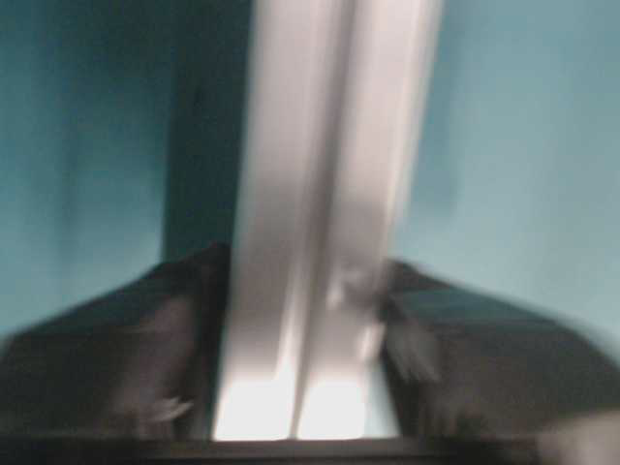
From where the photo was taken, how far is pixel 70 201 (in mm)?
175

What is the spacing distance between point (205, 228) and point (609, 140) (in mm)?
121

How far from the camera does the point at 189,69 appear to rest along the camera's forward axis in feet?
0.548

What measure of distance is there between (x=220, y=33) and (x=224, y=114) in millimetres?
22

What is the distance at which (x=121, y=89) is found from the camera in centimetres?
16.8

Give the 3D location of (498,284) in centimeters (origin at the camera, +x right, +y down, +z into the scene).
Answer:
(6.2, 1.7, 19.0)

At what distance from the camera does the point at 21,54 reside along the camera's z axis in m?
0.164

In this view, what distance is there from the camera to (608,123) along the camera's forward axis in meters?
0.179

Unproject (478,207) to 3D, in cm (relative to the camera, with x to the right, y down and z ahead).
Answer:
(5.3, -0.6, 18.3)

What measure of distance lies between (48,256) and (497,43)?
0.141 m

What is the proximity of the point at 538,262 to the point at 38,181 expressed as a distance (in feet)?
0.491

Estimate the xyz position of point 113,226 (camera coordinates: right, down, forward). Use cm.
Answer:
(-5.3, -0.1, 17.8)

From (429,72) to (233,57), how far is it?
2.13 inches

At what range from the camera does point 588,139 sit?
0.180 m

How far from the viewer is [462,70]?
17.2 centimetres

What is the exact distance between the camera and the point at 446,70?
0.563 feet

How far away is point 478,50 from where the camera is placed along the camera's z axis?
0.171m

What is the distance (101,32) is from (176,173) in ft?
0.139
